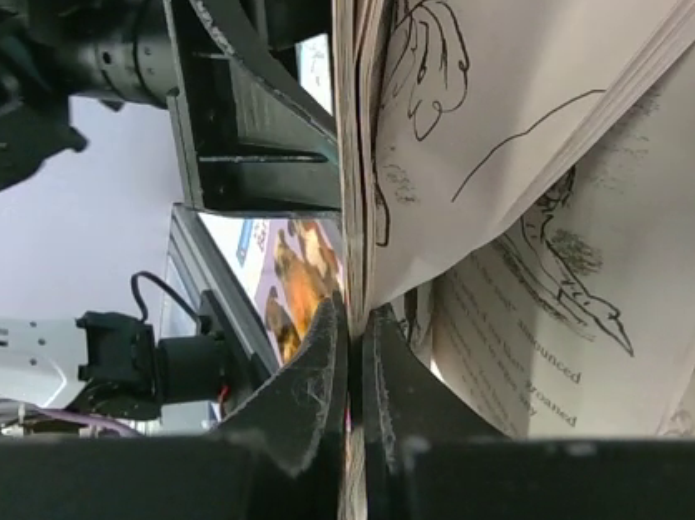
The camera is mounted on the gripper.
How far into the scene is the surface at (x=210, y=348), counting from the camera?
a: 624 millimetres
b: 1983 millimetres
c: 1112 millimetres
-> a
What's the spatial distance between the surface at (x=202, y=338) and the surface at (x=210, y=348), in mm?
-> 16 millimetres
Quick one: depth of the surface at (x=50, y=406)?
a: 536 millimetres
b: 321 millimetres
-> a
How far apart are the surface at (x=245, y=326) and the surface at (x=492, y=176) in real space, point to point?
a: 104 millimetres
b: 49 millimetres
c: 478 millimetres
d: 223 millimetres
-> c
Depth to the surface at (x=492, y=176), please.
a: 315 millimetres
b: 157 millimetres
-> b
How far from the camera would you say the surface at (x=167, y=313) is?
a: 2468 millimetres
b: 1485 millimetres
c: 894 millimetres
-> c
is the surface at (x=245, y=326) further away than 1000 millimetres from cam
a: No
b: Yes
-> a
